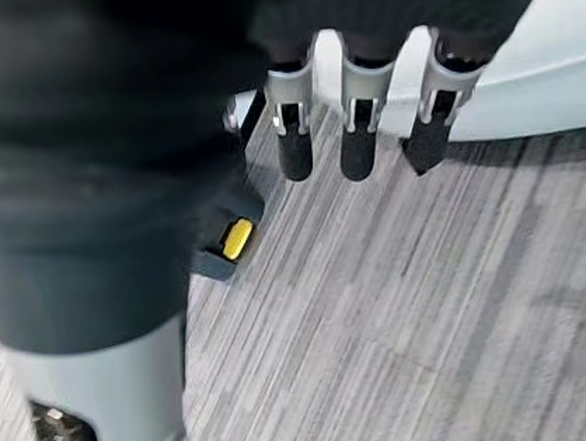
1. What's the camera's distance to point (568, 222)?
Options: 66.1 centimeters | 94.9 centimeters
66.1 centimeters
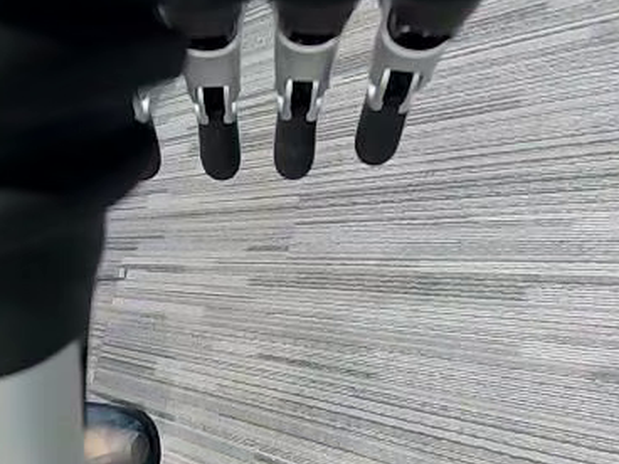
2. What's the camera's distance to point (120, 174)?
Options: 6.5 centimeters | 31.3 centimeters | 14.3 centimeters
6.5 centimeters
